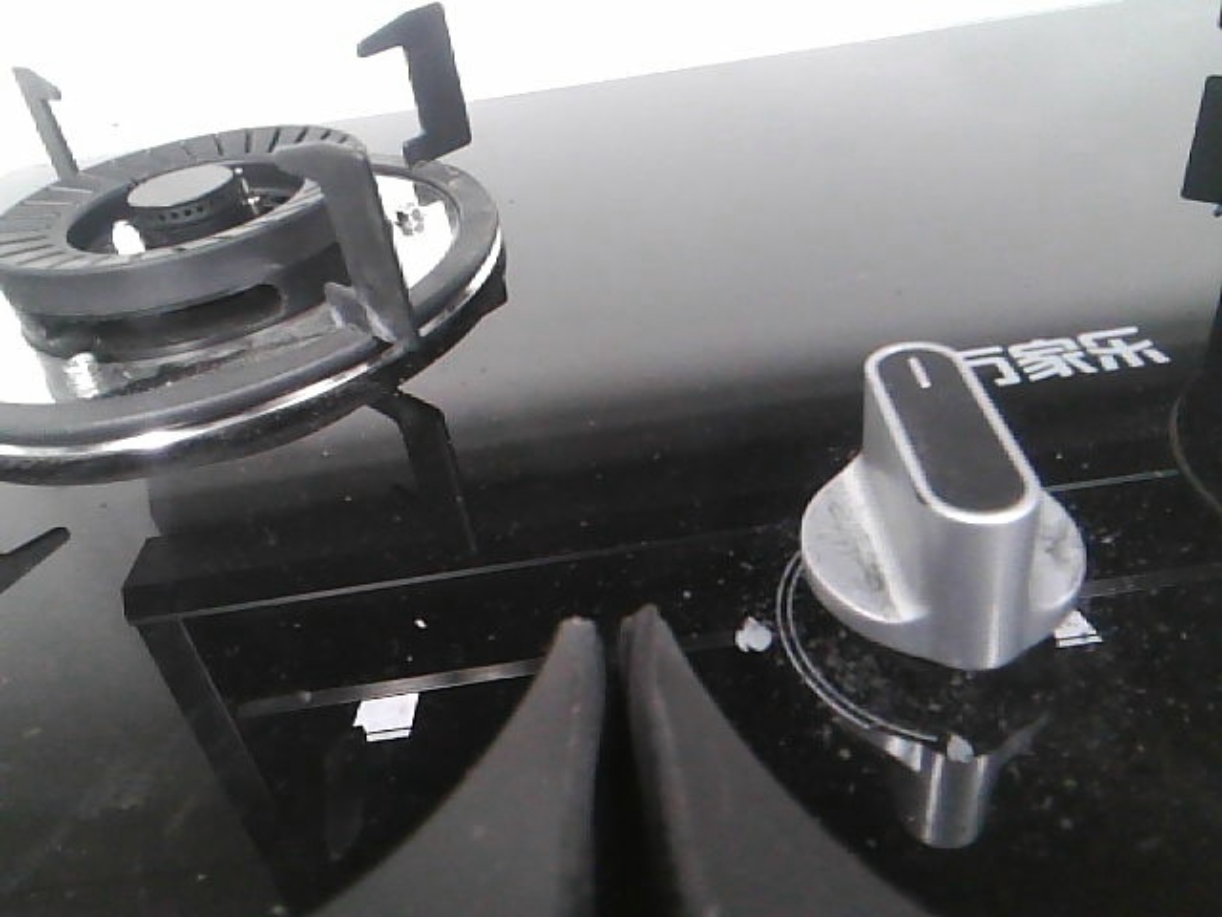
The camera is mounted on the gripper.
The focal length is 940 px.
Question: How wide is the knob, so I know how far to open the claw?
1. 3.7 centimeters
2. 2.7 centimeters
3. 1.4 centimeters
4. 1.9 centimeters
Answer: 1

